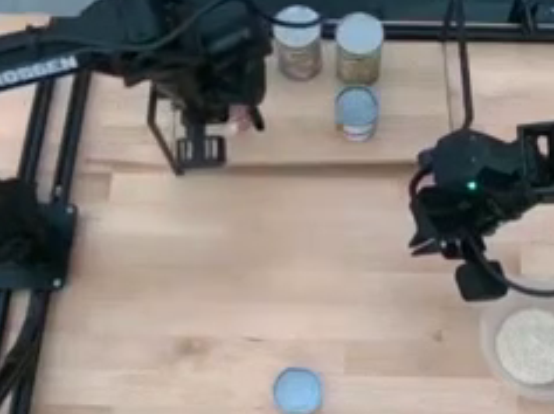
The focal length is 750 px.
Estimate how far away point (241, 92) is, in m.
0.822
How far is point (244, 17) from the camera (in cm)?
73.4
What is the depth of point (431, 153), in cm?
87.0
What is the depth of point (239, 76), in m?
0.826
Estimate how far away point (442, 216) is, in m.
0.789
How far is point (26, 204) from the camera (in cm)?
90.4
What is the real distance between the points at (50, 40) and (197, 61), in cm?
13.4
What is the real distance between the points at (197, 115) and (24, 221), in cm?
25.8
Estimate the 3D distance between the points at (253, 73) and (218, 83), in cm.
4.0
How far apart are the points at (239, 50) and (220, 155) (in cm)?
14.2
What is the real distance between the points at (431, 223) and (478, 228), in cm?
6.9
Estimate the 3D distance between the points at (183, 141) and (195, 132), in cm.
1.7
